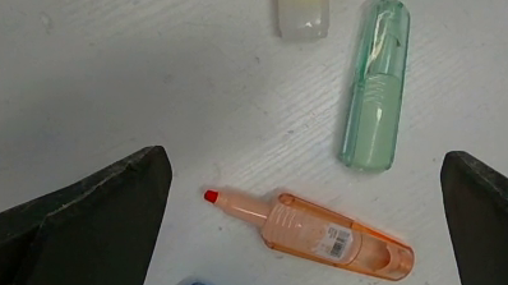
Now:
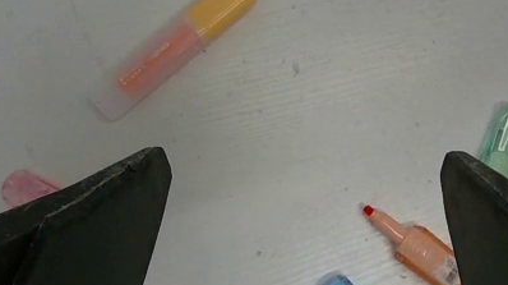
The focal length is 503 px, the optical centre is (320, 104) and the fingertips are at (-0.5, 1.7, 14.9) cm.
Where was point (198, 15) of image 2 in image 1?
out of view
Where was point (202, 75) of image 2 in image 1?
out of view
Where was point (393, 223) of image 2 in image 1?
[249, 201]
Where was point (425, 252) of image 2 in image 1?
[299, 227]
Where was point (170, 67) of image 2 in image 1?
out of view
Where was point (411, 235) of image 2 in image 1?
[277, 211]
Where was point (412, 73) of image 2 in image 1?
out of view
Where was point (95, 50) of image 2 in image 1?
out of view
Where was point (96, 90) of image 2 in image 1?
out of view
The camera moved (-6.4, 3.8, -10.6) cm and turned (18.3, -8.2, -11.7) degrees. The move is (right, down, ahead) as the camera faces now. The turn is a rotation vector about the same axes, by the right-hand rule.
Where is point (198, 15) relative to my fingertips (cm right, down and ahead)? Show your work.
In image 1: out of view, so can't triangulate
Depth by eye: about 30.6 cm
Right of the camera = (x - centre x) * depth / focal length = (198 - 320) * 30.6 / 503 = -7.4 cm
Down from the camera = (y - centre y) * depth / focal length = (15 - 104) * 30.6 / 503 = -5.4 cm
From the fingertips = (right, down, depth) - fingertips = (-7.4, -5.4, 30.6) - (-0.5, 1.7, 14.9) = (-6.9, -7.1, 15.7) cm
If I closed now, would that point be between the fingertips? no
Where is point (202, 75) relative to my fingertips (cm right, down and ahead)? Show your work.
In image 1: out of view, so can't triangulate
Depth by eye: about 31.8 cm
Right of the camera = (x - centre x) * depth / focal length = (202 - 320) * 31.8 / 503 = -7.5 cm
Down from the camera = (y - centre y) * depth / focal length = (75 - 104) * 31.8 / 503 = -1.8 cm
From the fingertips = (right, down, depth) - fingertips = (-7.5, -1.8, 31.8) - (-0.5, 1.7, 14.9) = (-7.0, -3.5, 16.9) cm
If I closed now, would that point be between the fingertips? no
